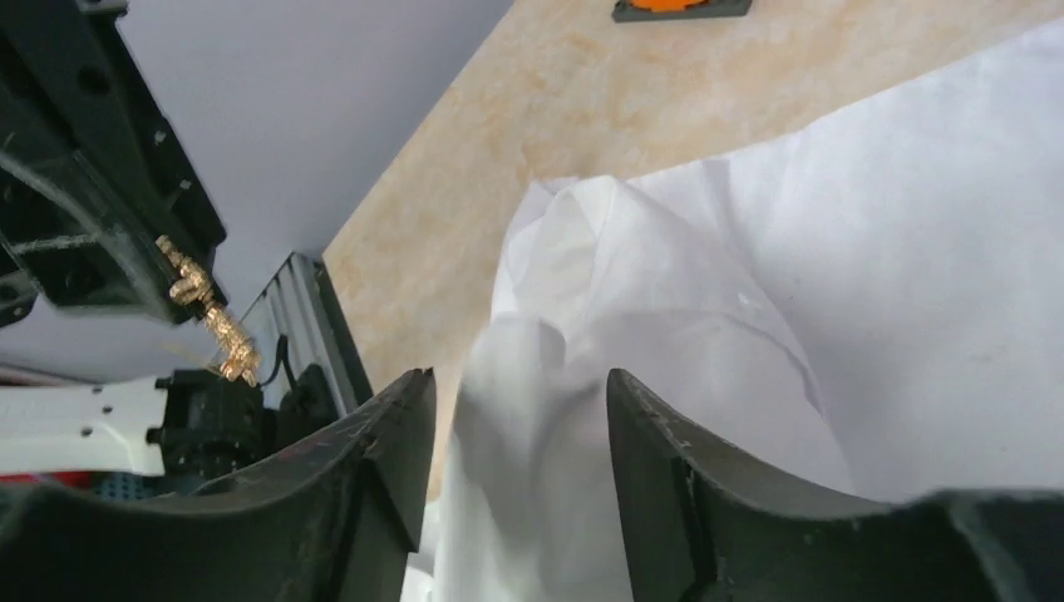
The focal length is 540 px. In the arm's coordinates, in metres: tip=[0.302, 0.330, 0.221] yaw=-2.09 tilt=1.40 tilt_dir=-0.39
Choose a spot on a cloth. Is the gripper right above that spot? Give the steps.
Cloth: pixel (814, 279)
Spot straight below the gripper: (741, 482)
Gap right in the image ≈ 0.061 m
Gap up in the image ≈ 0.101 m
Image right, in the arm's axes = (cos(yaw), sin(yaw)) = (cos(-2.09), sin(-2.09)) = (-0.496, -0.868)
Image up, in the arm's axes = (-sin(yaw), cos(yaw)) = (0.868, -0.496)
Move = gap right * image right + gap up * image up = 0.061 * (-0.496, -0.868) + 0.101 * (0.868, -0.496) = (0.057, -0.103) m
Goal = tip + move = (0.302, 0.330) + (0.057, -0.103) = (0.359, 0.227) m
Length of the move = sqrt(0.057^2 + (-0.103)^2) = 0.118 m
Lined up (within 0.02 m)? 0.118 >= 0.02, so no
